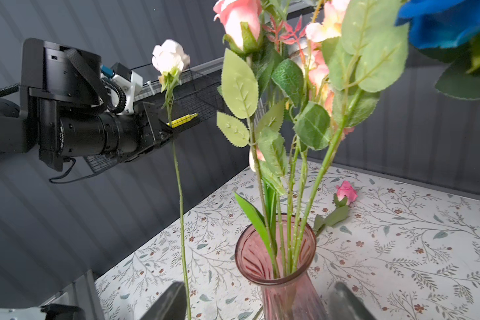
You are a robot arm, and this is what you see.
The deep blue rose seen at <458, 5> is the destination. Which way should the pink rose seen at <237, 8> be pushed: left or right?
right
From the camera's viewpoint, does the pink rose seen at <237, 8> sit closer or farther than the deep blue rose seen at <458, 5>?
farther
